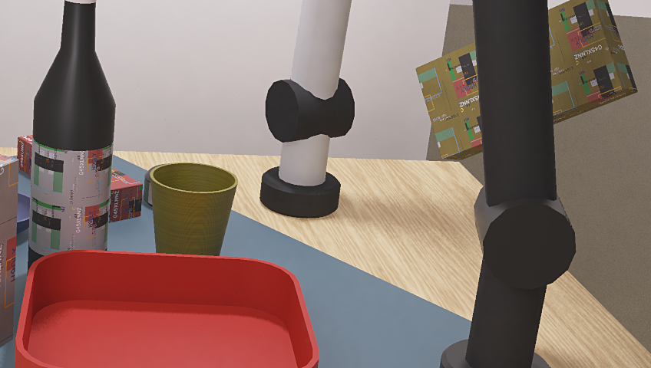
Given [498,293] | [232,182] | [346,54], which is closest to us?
[498,293]

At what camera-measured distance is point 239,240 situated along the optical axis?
1.372 meters

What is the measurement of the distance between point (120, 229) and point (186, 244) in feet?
0.461

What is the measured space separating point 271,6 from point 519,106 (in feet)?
2.726

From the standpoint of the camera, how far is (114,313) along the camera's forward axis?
116.1 cm

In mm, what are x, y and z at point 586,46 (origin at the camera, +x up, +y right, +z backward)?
(123, 232, -1096)

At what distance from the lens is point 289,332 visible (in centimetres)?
116.0

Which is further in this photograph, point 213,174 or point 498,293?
point 213,174

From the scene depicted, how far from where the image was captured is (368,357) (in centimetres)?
114.4

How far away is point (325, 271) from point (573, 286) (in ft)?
0.913

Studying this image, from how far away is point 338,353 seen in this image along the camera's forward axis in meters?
1.144

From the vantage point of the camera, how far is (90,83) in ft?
3.720

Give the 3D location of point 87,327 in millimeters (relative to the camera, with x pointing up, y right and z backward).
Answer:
(-132, -218, -1128)

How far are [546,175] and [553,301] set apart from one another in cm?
34.1

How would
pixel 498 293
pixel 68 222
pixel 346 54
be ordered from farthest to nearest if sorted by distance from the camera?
1. pixel 346 54
2. pixel 68 222
3. pixel 498 293

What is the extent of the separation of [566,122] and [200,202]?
321.7 centimetres

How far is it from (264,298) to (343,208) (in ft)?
1.079

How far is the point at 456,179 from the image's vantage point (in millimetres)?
1662

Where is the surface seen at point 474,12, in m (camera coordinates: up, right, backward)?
(0.137, 0.119, -0.981)

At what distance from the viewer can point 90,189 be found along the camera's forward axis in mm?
1159

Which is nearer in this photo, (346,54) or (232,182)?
(232,182)

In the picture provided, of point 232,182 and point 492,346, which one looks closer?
point 492,346

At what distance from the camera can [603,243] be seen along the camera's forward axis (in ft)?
10.548
